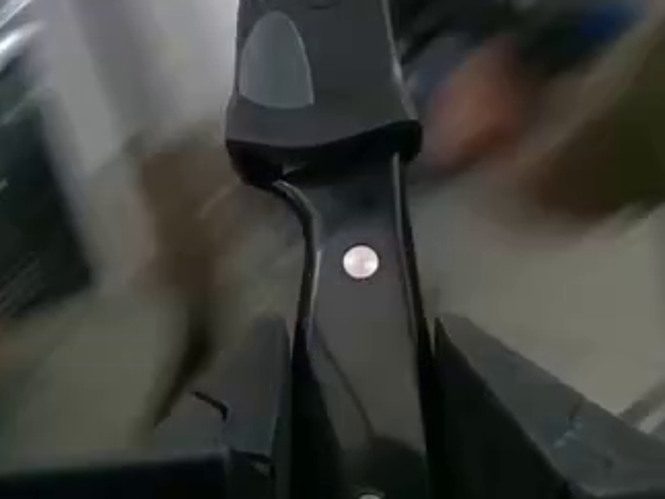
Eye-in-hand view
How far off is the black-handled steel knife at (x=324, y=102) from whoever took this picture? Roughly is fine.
12 centimetres.

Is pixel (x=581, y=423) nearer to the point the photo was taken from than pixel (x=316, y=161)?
Yes.

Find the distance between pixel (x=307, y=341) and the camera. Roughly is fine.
9 centimetres.

